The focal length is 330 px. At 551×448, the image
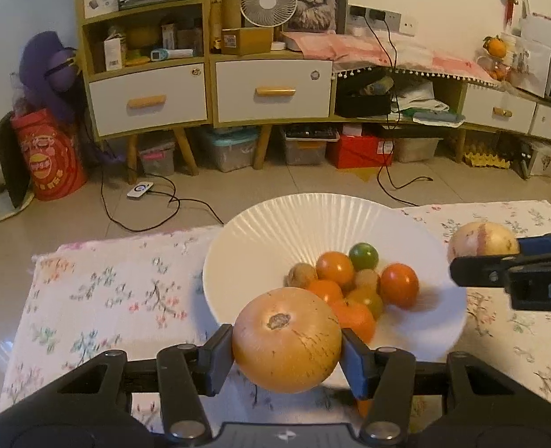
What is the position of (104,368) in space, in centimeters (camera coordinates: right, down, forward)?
(-5.1, 4.1, 8.2)

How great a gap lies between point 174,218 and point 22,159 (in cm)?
69.8

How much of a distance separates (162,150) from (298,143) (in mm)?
462

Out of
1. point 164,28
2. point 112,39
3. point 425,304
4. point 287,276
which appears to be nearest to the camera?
point 425,304

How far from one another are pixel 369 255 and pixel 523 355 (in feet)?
0.565

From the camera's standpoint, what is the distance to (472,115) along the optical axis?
109.8cm

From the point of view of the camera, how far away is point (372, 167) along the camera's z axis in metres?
1.183

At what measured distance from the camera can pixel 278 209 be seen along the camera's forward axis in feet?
1.038

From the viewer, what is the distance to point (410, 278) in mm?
240

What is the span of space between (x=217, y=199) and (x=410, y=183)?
66.5cm

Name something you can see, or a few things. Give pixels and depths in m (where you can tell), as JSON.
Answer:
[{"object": "floral tablecloth", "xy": [118, 282], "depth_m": 0.283}, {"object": "orange", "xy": [363, 406]}, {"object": "white plate", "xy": [279, 228], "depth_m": 0.307}, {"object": "large orange-tan grapefruit", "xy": [287, 338], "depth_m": 0.124}]

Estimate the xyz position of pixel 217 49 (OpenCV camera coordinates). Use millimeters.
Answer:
(-182, -547, 920)

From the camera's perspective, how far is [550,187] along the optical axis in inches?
47.57

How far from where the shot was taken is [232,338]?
134mm

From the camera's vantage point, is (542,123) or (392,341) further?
(542,123)

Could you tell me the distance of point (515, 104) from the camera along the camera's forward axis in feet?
3.545

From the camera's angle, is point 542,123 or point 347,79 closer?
point 347,79

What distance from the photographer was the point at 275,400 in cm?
20.2
